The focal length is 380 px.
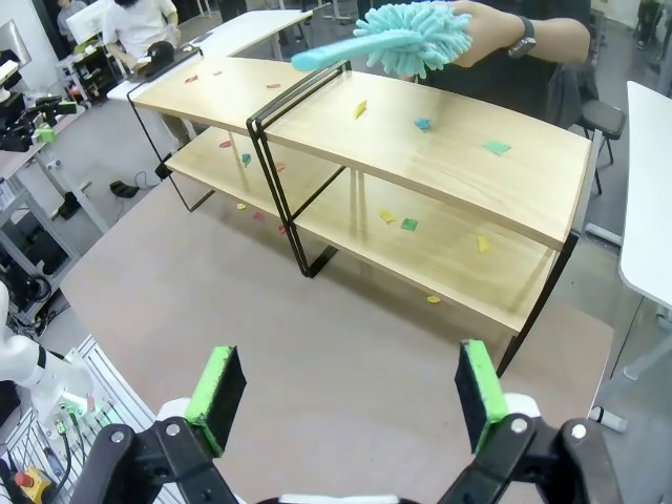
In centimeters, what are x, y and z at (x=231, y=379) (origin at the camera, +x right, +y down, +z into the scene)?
(-3.6, 4.3, 12.6)

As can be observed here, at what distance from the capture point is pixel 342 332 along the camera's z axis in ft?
2.188

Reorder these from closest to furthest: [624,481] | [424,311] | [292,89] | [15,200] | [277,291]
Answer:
1. [292,89]
2. [424,311]
3. [277,291]
4. [624,481]
5. [15,200]

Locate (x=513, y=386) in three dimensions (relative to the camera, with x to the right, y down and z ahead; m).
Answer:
(0.294, 0.210, 0.551)

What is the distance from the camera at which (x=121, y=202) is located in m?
2.459

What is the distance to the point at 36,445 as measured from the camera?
2.290 ft

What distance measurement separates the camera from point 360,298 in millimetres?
703

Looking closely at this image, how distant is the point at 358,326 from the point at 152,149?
285.5 centimetres

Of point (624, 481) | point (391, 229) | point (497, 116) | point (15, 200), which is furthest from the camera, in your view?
point (15, 200)

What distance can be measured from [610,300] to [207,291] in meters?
1.655

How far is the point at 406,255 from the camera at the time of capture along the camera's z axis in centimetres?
55.0

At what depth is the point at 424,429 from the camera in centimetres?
53.8

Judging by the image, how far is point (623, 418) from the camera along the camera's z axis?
110.3cm

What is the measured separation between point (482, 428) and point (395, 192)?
1.858 ft

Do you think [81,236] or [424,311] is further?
[81,236]

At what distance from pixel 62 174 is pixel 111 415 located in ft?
5.258

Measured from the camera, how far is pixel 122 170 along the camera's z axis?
8.967ft

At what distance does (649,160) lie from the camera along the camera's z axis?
2.671 ft

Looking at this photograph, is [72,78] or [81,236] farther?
[72,78]

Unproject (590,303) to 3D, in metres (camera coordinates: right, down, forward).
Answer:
(1.139, 0.199, 1.412)

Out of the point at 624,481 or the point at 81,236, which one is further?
the point at 81,236

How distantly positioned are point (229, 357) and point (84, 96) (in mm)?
5394

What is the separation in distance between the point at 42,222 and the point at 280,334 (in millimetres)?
1911
